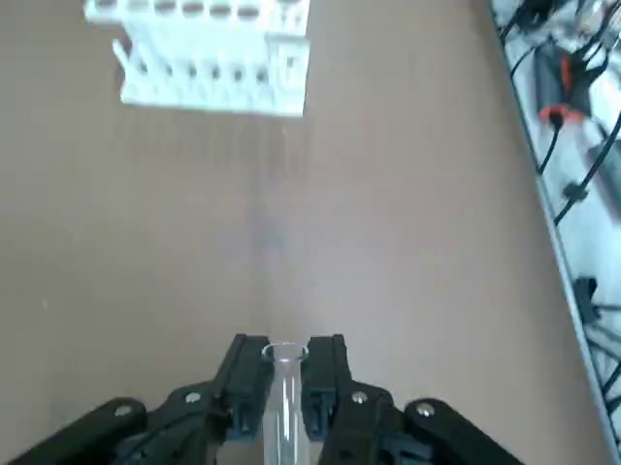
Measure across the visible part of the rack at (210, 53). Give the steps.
Actual span ≈ 23.3 cm
Edges: (117, 58), (309, 58)
Span in the image = 309 - 117 = 192 px
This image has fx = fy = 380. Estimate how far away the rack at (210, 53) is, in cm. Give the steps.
Depth = focal length * actual span / span in the image = 380 * 23.3 / 192 = 46.1 cm
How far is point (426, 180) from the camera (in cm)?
42.2
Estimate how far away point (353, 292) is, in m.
0.383
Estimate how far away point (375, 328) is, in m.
0.372
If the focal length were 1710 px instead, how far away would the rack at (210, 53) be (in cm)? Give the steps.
Depth = focal length * actual span / span in the image = 1710 * 23.3 / 192 = 207.5 cm
